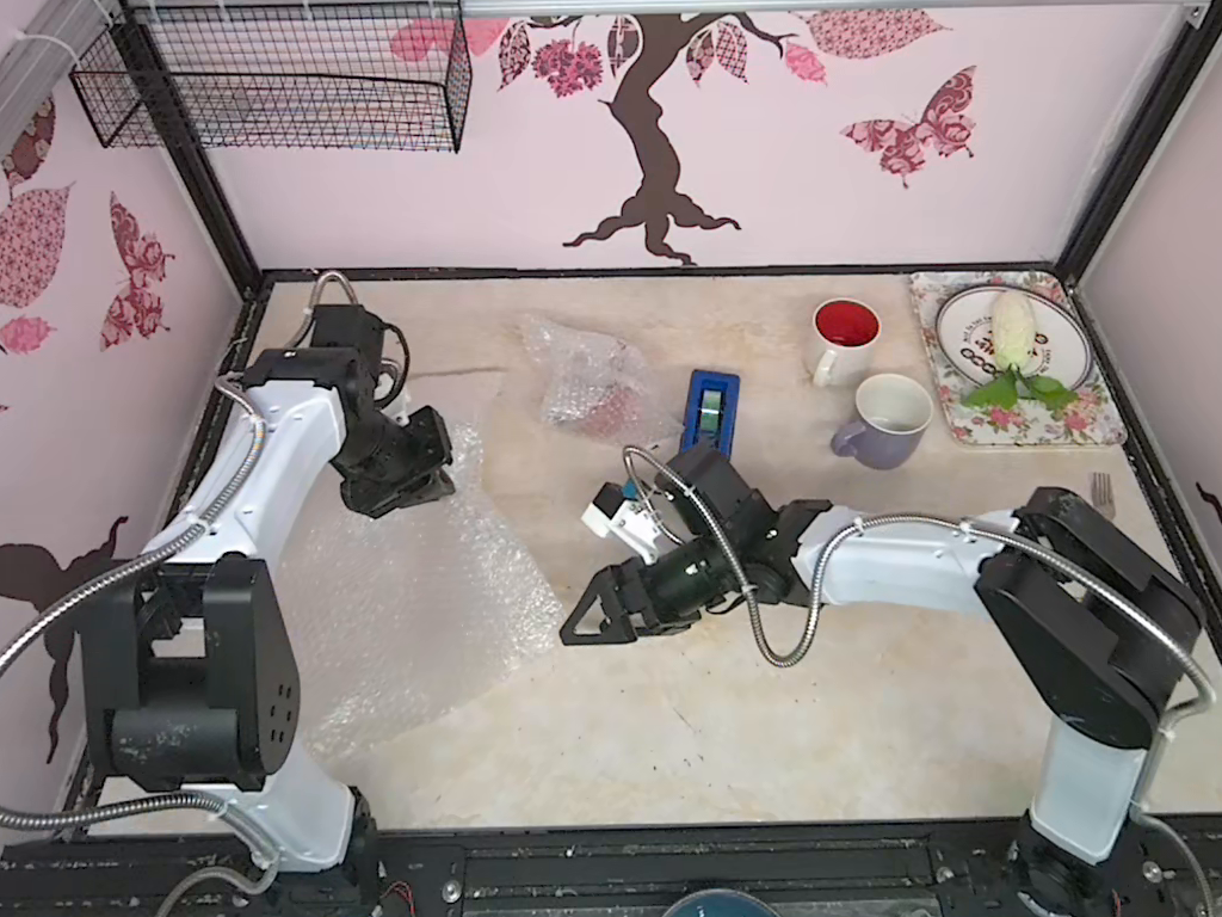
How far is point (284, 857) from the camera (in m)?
0.598
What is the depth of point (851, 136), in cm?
113.1
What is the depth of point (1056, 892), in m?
0.655
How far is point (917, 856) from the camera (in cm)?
78.4
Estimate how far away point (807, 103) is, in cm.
108.2
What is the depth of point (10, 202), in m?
0.796
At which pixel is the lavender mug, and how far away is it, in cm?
(893, 411), 102.4 cm
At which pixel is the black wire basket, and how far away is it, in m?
(377, 57), 0.966 m
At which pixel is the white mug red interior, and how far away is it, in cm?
(844, 332), 108.3 cm
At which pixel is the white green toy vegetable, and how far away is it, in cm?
(1013, 319), 112.7 cm
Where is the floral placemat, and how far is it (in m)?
(968, 424), 1.063 m
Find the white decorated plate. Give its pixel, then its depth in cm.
(1063, 348), 112.9 cm
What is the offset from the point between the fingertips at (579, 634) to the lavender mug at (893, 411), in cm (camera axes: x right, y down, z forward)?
36.0, -19.9, 20.0
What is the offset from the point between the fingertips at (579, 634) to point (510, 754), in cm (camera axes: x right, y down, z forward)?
-6.6, 11.5, 0.3
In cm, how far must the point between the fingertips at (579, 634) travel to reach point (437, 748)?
17.7
